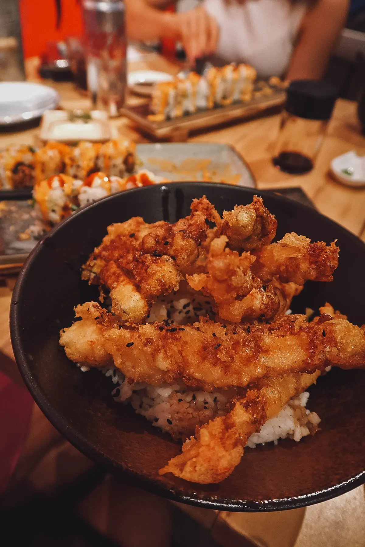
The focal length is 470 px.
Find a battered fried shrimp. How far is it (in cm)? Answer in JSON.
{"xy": [234, 430], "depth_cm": 27.6}
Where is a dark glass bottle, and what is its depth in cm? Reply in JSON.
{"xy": [303, 125], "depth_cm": 59.7}
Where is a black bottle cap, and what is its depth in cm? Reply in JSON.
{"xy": [311, 99], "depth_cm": 53.1}
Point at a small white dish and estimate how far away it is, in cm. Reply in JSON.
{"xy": [75, 126], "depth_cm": 55.9}
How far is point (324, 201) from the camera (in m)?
0.554
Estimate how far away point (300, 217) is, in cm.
37.3
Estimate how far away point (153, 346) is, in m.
0.302
